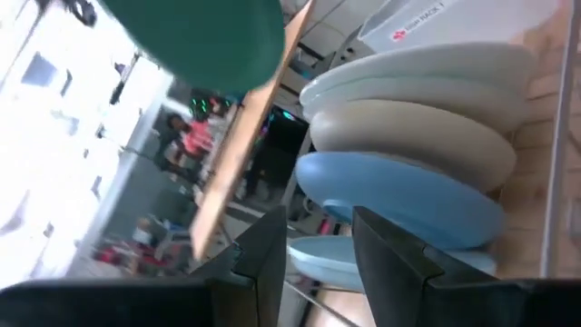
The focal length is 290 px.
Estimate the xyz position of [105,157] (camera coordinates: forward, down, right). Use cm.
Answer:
(368.5, -11.1, -236.9)

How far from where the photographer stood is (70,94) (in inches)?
135.67

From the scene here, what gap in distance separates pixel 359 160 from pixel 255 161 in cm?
218.9

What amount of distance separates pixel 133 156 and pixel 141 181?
333 millimetres

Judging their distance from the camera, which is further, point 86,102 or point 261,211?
point 86,102

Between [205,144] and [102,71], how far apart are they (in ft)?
6.030

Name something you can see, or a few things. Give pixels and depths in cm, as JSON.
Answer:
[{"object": "blue plates", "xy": [408, 194], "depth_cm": 21.3}]

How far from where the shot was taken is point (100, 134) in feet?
11.770

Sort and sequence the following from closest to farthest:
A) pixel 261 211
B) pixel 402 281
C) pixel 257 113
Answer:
pixel 402 281
pixel 257 113
pixel 261 211

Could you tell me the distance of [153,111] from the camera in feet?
12.174

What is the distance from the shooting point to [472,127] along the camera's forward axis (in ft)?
0.713

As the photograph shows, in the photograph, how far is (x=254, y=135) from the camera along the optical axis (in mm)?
1900

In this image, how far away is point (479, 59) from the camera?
209 millimetres

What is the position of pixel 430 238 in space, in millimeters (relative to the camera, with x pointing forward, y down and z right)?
(246, 61, 116)

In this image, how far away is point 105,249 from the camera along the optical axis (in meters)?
3.822

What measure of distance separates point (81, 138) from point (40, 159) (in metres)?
0.513

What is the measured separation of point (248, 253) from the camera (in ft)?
0.225

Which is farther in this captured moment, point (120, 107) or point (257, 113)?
point (120, 107)
